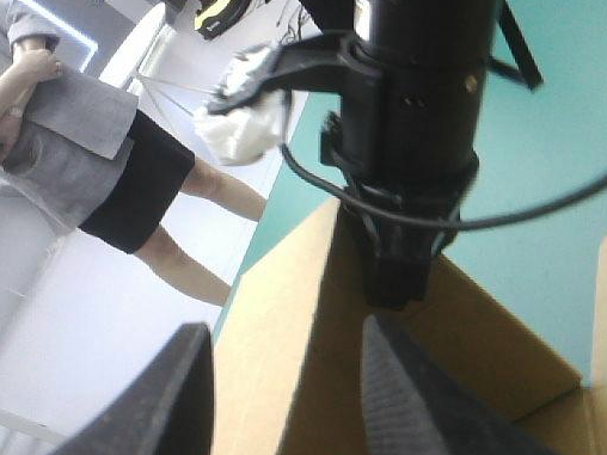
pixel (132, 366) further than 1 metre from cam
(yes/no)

yes

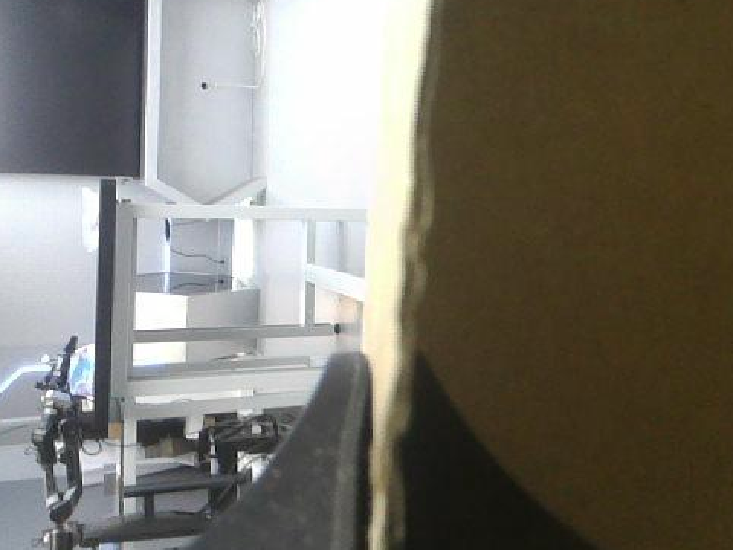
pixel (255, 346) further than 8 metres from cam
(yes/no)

no

